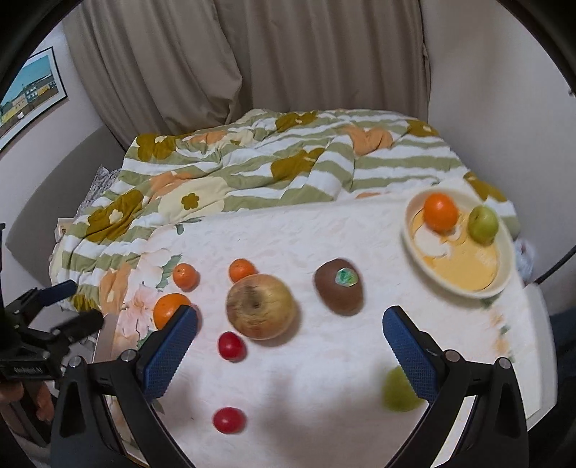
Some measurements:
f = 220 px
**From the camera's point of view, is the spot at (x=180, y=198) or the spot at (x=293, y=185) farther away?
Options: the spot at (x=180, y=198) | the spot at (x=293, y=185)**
the spot at (x=180, y=198)

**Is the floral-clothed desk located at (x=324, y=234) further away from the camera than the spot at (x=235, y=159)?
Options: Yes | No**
No

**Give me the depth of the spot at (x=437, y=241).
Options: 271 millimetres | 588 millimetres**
271 millimetres

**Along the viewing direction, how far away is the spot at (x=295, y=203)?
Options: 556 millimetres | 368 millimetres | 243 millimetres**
556 millimetres

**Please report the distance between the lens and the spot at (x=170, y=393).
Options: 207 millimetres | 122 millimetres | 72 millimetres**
207 millimetres

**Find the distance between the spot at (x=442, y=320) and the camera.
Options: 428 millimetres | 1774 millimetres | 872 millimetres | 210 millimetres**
210 millimetres

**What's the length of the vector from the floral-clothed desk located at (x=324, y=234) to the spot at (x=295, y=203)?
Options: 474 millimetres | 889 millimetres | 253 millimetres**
253 millimetres

